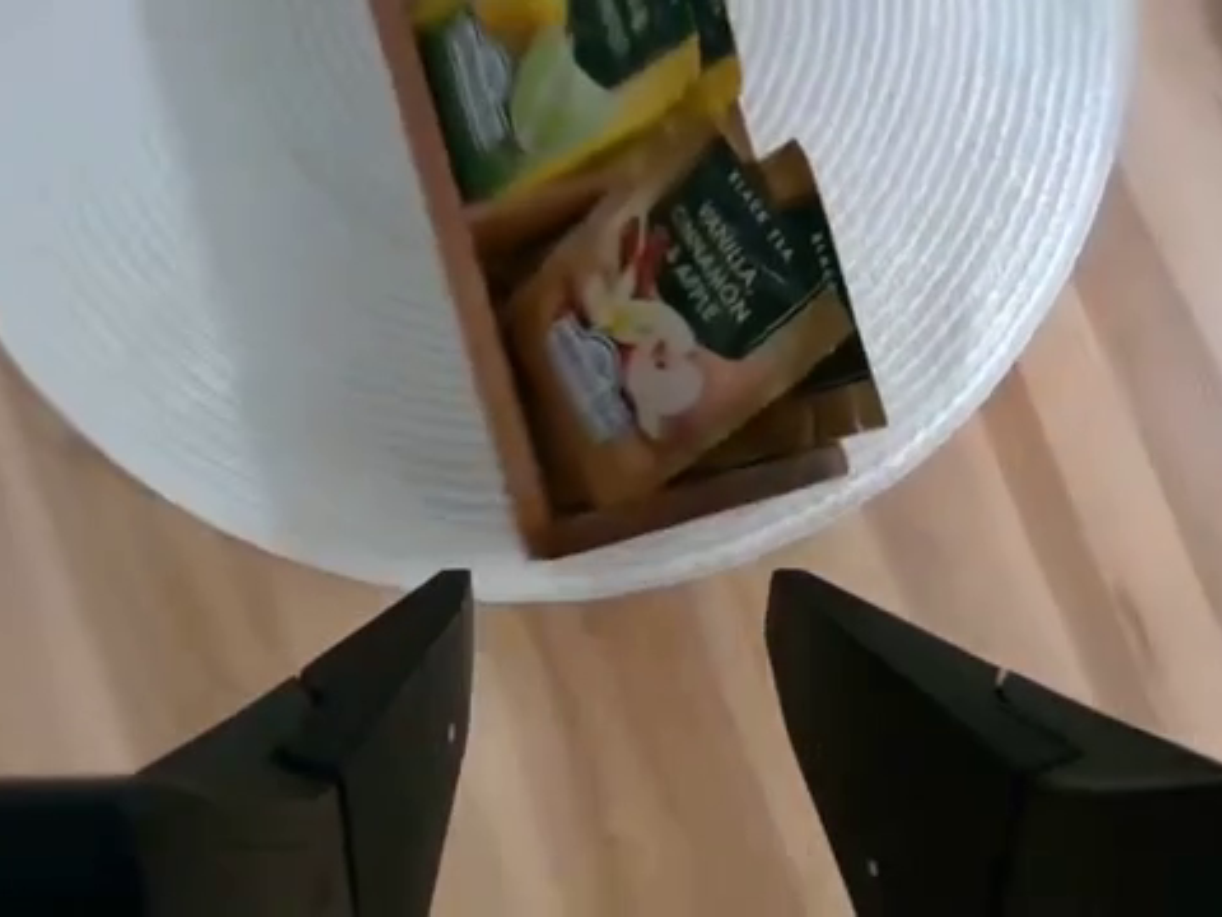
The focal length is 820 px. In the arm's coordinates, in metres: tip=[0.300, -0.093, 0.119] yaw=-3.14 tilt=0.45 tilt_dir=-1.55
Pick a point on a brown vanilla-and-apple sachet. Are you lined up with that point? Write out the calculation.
Brown vanilla-and-apple sachet: pixel (683, 322)
Going straight down, the gripper lands at: (598, 566)
Error right in the picture ≈ 0.017 m
Error up in the picture ≈ 0.055 m
Picture right, in the arm's axes = (cos(yaw), sin(yaw)) = (cos(-3.14), sin(-3.14)) = (-1.000, -0.002)
Picture up, in the arm's axes = (-sin(yaw), cos(yaw)) = (0.002, -1.000)
Move = error right × picture right + error up × picture up = 0.017 × (-1.000, -0.002) + 0.055 × (0.002, -1.000) = (-0.017, -0.055) m
New position = tip + move = (0.300, -0.093) + (-0.017, -0.055) = (0.283, -0.148) m
Distance to move = √((-0.017)² + (-0.055)²) = 0.058 m
Lined up (within 0.02 m)? 0.058 ≥ 0.02, so no
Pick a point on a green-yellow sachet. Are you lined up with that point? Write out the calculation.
Green-yellow sachet: pixel (540, 82)
Going straight down, the gripper lands at: (598, 566)
Error right in the picture ≈ -0.016 m
Error up in the picture ≈ 0.118 m
Picture right, in the arm's axes = (cos(yaw), sin(yaw)) = (cos(-3.14), sin(-3.14)) = (-1.000, -0.002)
Picture up, in the arm's axes = (-sin(yaw), cos(yaw)) = (0.002, -1.000)
Move = error right × picture right + error up × picture up = -0.016 × (-1.000, -0.002) + 0.118 × (0.002, -1.000) = (0.016, -0.118) m
New position = tip + move = (0.300, -0.093) + (0.016, -0.118) = (0.316, -0.211) m
Distance to move = √(0.016² + (-0.118)²) = 0.119 m
Lined up (within 0.02 m)? 0.119 ≥ 0.02, so no
